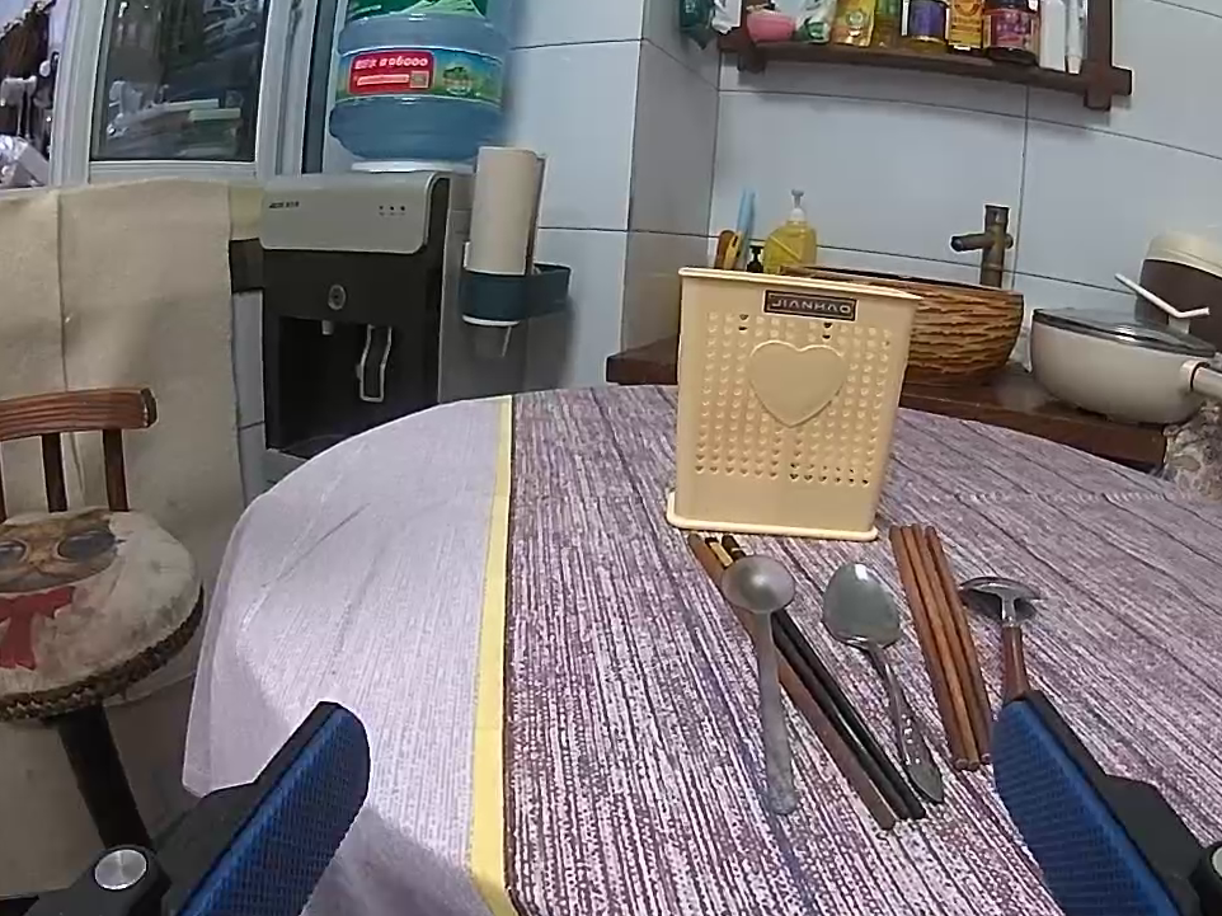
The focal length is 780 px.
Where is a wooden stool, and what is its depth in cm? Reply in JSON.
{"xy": [46, 612], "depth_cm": 45.7}
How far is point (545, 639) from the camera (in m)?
0.335
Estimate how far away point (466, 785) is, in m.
0.236
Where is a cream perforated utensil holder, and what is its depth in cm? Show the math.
Position in the image: (788, 366)
Opposite edges: (679, 397), (894, 415)
Size in the image = √((894 - 679)² + (415 - 397)²) = 216 px
Real size ≈ 12.9 cm
Depth = focal length × real size / size in the image = 780 × 12.9 / 216 = 46.6 cm
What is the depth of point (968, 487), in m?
0.598
